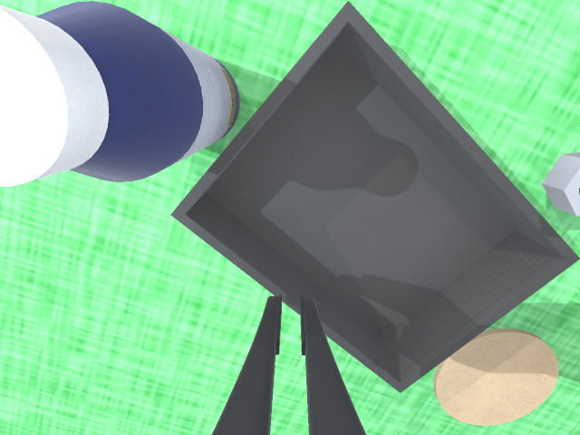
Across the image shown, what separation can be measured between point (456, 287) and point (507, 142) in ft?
0.297

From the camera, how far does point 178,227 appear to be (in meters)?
0.204

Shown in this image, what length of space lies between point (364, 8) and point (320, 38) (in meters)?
0.054

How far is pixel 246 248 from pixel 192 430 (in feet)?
0.605

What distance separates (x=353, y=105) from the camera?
0.177 metres

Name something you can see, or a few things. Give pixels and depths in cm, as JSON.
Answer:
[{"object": "coaster", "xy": [497, 377], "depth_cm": 23.8}, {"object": "tray", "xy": [373, 208], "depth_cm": 19.6}, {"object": "bottle", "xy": [132, 101], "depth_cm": 7.4}]

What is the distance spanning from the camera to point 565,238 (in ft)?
0.674

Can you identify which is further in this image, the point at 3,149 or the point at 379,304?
the point at 379,304

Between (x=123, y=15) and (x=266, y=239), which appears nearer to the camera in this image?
(x=123, y=15)

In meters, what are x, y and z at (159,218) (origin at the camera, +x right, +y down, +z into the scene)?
(-0.080, 0.001, 0.202)

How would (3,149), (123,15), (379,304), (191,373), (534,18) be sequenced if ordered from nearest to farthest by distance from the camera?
(3,149) → (123,15) → (534,18) → (379,304) → (191,373)

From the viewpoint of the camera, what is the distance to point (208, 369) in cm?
24.1

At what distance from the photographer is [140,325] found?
0.751 feet

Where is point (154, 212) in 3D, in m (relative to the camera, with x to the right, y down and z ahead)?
(-0.083, -0.003, 0.201)

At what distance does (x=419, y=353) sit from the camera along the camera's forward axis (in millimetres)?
194

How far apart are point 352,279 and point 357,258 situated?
0.050 ft

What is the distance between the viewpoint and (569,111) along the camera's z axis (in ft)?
0.592

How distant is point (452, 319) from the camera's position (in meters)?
0.192
